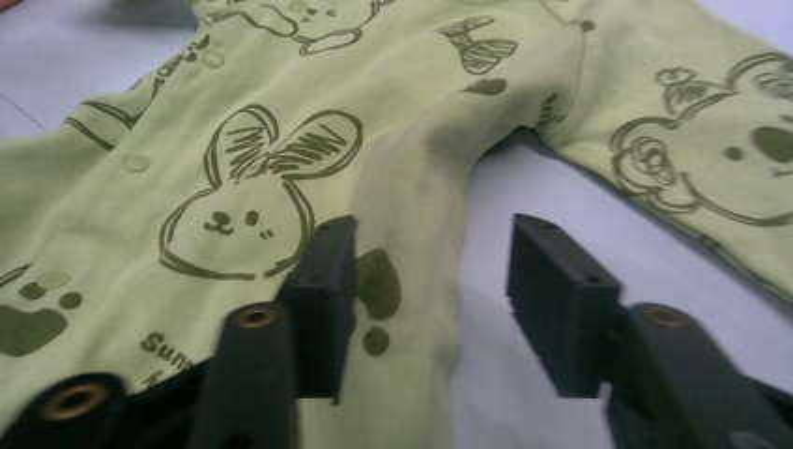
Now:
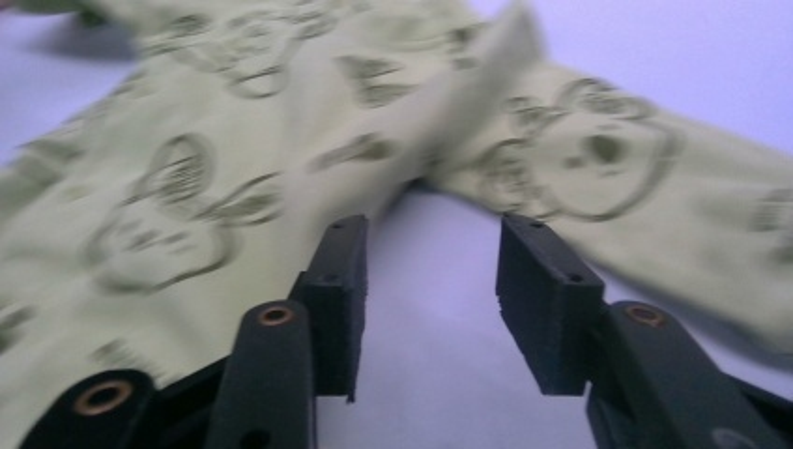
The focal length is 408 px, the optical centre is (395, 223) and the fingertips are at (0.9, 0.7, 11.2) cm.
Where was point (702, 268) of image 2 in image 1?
out of view
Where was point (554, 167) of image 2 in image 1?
[706, 155]
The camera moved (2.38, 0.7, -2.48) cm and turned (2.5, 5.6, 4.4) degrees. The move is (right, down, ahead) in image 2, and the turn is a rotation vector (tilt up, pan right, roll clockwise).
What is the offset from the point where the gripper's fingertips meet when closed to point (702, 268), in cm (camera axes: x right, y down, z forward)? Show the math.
Same point in image 1: out of view, so can't triangulate
Depth: about 14.0 cm
Right of the camera = (x - centre x) * depth / focal length = (702 - 395) * 14.0 / 408 = 10.5 cm
Down from the camera = (y - centre y) * depth / focal length = (268 - 223) * 14.0 / 408 = 1.5 cm
Offset = (right, down, depth) - fingertips = (10.5, 1.5, 14.0) - (0.9, 0.7, 11.2) = (9.6, 0.8, 2.8) cm
Is that point where the fingertips would close? no
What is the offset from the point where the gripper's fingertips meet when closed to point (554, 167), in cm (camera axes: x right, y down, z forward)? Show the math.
Same point in image 1: (706, 155)
Lens distortion: small
With the camera's turn undone = (706, 155) rotated by (-2.5, -5.6, -4.4) degrees = (640, 156)
Disparity in x = 640 - 554 = 86 px
Pixels from centre = 640 - 395 = 245 px
Depth = (focal length * move right - pixels from centre * move ahead) / disparity = (408 * 2.38 - 245 * (-2.48)) / 86 = (971.04 - (-607.6)) / 86 = 1578.64 / 86 = 18.4 cm
Right of the camera = (x - centre x) * depth / focal length = (554 - 395) * 18.4 / 408 = 7.2 cm
Down from the camera = (y - centre y) * depth / focal length = (167 - 223) * 18.4 / 408 = -2.5 cm
Offset = (right, down, depth) - fingertips = (7.2, -2.5, 18.4) - (0.9, 0.7, 11.2) = (6.3, -3.2, 7.2) cm
Is that point where the fingertips would close? no
